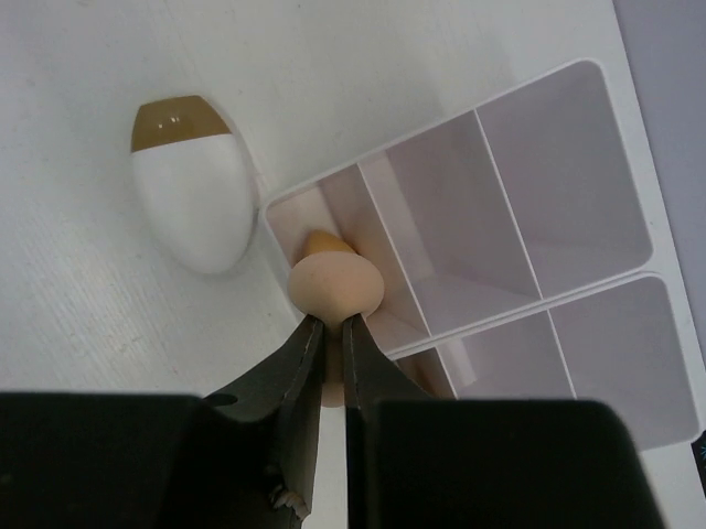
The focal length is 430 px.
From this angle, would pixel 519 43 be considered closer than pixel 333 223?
No

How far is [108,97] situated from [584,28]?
0.334 metres

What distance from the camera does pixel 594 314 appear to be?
8.71 inches

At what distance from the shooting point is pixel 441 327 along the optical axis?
21.5 centimetres

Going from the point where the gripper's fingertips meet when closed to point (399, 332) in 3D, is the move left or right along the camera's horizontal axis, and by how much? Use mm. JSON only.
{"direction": "right", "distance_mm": 31}

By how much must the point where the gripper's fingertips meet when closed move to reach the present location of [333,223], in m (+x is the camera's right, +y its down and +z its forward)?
(-0.004, -0.043, 0.087)

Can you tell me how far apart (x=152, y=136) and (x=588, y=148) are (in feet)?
0.717

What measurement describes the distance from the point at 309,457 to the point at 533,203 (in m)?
0.196

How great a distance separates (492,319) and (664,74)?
0.266 m

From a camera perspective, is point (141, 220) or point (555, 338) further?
point (141, 220)

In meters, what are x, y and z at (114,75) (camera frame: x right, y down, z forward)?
(-0.137, -0.112, 0.245)

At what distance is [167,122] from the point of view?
233 millimetres

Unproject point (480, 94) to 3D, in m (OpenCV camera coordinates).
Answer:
(0.091, -0.126, 0.306)

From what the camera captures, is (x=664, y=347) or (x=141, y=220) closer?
(x=664, y=347)

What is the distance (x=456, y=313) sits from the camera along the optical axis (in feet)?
0.722

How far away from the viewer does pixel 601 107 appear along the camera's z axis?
180 mm

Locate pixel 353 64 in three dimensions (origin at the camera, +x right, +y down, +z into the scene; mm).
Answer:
(0, -135, 280)

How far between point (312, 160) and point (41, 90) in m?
0.155

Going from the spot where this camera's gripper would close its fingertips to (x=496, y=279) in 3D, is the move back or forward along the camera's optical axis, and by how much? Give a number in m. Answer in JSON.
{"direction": "forward", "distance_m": 0.072}

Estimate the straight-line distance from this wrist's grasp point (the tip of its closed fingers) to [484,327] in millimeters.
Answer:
89

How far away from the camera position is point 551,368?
220 mm

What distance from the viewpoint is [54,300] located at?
0.818 ft

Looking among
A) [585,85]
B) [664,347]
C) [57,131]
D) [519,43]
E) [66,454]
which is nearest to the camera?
[66,454]

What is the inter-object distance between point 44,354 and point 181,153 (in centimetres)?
14.4

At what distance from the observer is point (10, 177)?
0.237 m

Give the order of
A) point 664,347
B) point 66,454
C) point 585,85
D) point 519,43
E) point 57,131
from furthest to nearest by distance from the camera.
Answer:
point 519,43 > point 57,131 > point 664,347 > point 585,85 > point 66,454

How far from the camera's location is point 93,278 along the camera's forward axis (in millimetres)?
253
